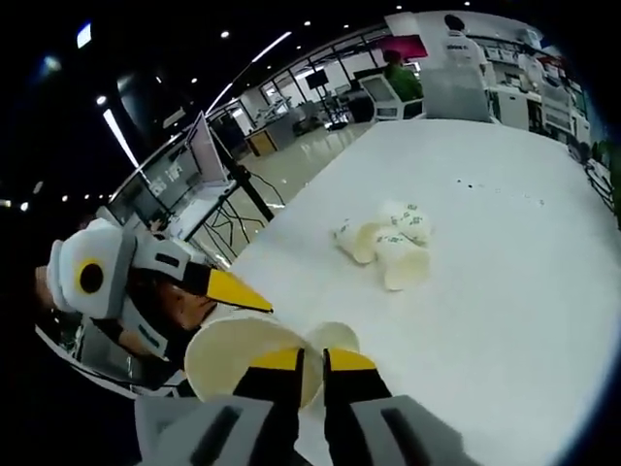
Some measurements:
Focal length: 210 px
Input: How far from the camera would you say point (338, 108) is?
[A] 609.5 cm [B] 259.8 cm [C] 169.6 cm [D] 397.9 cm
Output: [D]
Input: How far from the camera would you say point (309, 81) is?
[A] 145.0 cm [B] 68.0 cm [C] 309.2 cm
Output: [C]
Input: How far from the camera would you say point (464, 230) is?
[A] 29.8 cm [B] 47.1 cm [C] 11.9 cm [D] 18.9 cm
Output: [A]
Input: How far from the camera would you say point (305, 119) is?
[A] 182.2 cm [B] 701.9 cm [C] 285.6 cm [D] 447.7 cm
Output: [D]
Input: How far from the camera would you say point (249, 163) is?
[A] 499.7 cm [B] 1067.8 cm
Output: [A]
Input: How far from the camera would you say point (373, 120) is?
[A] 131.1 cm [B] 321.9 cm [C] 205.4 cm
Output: [B]
